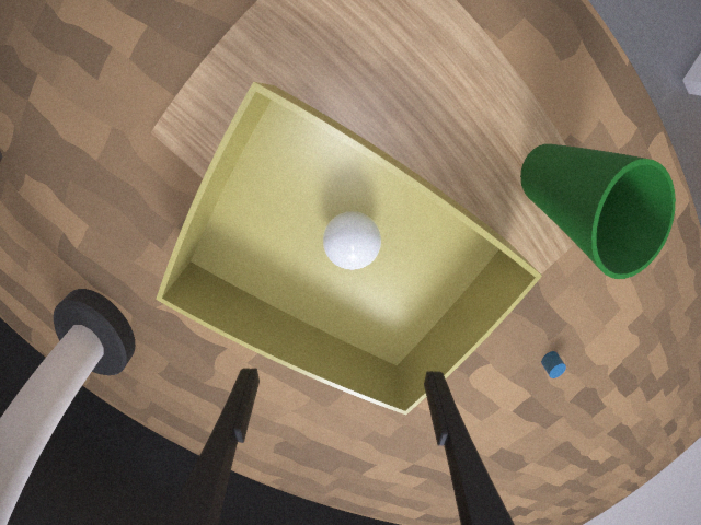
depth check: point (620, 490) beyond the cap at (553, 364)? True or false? True.
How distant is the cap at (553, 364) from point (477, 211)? About 18.0 centimeters.
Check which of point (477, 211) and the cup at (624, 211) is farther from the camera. Point (477, 211).
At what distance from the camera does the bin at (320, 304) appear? About 26.1 centimeters.
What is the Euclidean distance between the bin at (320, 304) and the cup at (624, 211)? About 22.2 centimeters.
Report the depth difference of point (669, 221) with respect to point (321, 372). About -9.6 centimeters.
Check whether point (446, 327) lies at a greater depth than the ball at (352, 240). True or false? True.
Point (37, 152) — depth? About 19.9 centimeters.
